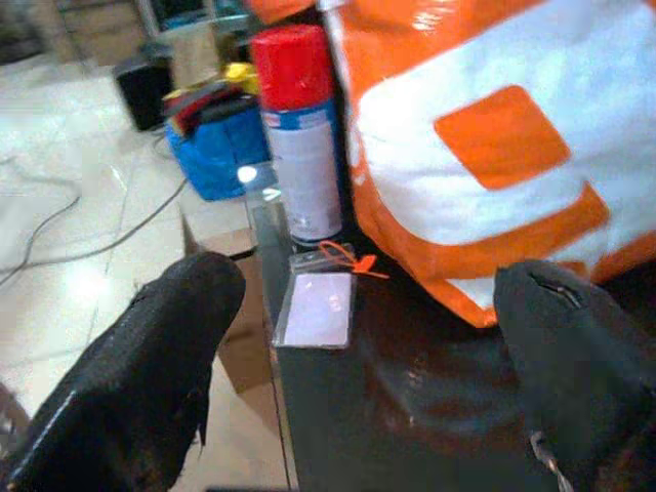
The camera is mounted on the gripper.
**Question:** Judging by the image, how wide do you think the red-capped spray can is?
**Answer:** Roughly 0.058 meters

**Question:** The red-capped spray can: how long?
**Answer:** Roughly 0.184 meters

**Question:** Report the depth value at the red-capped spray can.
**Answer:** Roughly 0.303 meters

